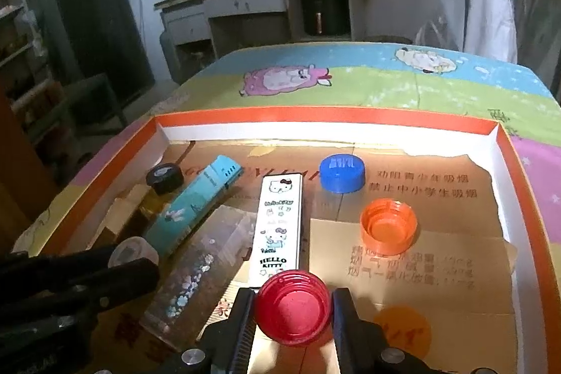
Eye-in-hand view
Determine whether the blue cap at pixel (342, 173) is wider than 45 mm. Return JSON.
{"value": false}
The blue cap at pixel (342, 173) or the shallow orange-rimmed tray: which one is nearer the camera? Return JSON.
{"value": "shallow orange-rimmed tray"}
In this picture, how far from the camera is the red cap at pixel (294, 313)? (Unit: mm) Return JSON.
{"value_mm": 123}
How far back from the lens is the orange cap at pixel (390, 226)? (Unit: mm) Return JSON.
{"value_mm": 162}
